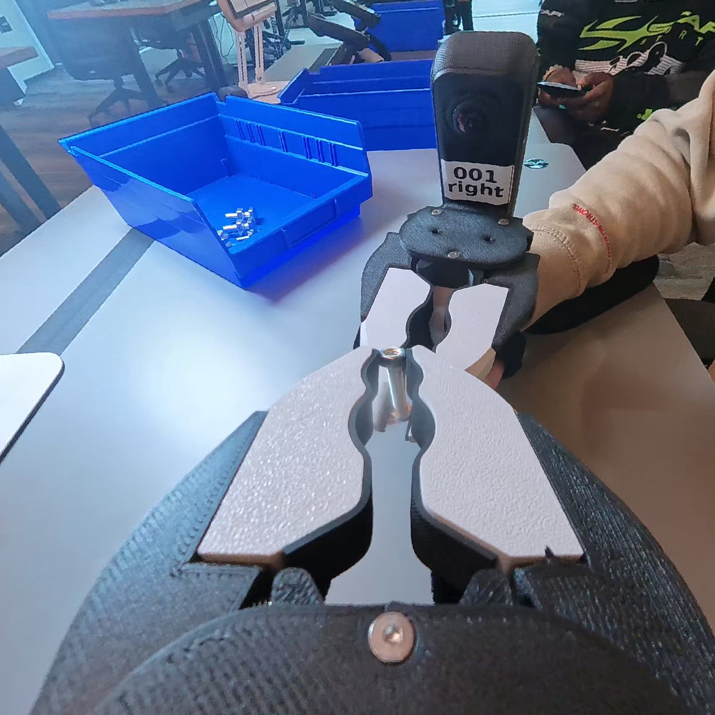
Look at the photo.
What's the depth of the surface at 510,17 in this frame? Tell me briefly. The depth of the surface at 510,17 is 159.7 inches.
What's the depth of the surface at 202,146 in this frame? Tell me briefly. The depth of the surface at 202,146 is 23.4 inches.
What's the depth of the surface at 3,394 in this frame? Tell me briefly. The depth of the surface at 3,394 is 14.0 inches.
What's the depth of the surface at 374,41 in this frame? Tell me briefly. The depth of the surface at 374,41 is 45.1 inches.
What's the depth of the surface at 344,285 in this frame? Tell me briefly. The depth of the surface at 344,285 is 16.1 inches.
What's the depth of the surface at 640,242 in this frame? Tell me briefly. The depth of the surface at 640,242 is 12.4 inches.
